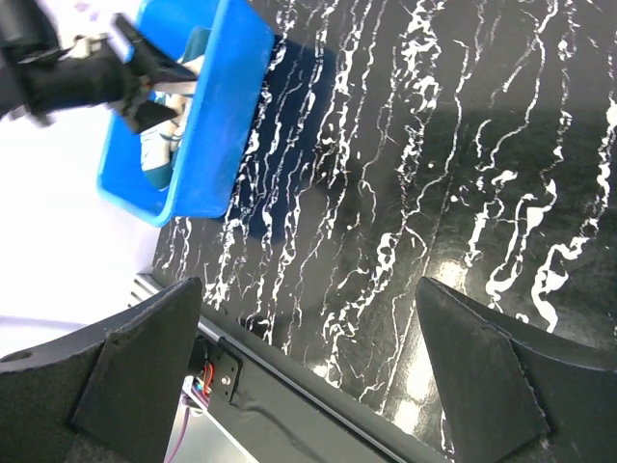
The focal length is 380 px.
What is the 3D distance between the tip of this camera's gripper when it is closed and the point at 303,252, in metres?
0.385

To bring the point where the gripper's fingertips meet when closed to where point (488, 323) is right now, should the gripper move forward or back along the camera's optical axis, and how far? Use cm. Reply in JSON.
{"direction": "back", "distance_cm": 5.5}

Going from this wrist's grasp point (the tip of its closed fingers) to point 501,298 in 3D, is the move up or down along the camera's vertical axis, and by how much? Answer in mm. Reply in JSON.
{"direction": "down", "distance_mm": 41}

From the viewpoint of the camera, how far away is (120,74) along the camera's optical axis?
48.1cm

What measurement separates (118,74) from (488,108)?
0.449 meters

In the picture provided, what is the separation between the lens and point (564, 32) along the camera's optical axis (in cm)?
35.6

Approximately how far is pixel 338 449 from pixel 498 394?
42.8cm

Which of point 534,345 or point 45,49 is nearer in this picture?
point 534,345

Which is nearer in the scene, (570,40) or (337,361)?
(570,40)

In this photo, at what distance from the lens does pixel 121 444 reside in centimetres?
8.7

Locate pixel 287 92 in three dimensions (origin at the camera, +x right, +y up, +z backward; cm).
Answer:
(-3.9, 22.8, -59.8)

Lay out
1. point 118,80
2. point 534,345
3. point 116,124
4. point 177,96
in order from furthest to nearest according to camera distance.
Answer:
point 116,124, point 177,96, point 118,80, point 534,345

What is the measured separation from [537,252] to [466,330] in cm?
29.7

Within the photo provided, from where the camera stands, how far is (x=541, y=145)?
1.169 feet

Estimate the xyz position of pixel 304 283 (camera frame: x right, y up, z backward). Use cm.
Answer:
(-1.1, -6.6, -52.6)

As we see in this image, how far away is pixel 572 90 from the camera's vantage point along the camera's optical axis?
1.134 ft

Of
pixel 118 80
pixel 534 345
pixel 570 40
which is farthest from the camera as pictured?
pixel 118 80

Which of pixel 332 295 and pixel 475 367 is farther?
pixel 332 295

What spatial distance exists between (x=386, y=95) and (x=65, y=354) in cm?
47.4

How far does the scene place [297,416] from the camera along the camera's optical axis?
1.643 feet

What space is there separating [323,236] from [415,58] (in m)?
0.251

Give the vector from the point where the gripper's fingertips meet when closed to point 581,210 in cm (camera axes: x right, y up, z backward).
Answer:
(23.9, 4.1, -18.0)

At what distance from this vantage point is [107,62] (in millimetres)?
474

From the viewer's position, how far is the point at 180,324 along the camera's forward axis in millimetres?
125

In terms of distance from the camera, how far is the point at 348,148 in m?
0.505

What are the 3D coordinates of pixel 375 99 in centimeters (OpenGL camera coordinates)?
(8.2, 17.6, -48.7)

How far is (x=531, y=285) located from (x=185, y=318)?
0.329m
